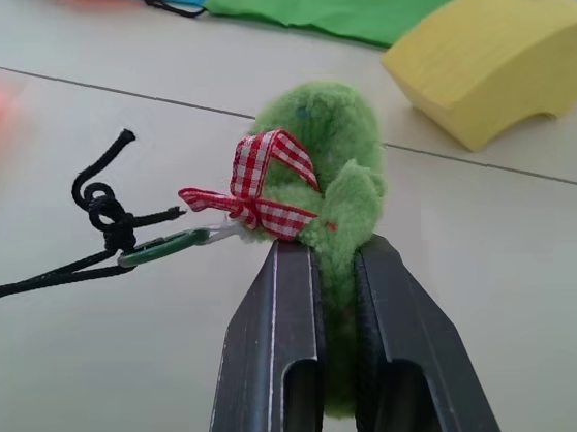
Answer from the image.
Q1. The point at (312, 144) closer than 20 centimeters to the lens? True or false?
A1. true

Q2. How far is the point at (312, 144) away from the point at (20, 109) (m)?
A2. approximately 0.208 meters

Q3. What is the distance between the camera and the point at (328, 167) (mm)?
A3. approximately 96 millimeters

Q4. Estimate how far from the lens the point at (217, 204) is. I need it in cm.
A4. approximately 9.4 centimeters

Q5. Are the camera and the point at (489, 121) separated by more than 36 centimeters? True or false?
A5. false

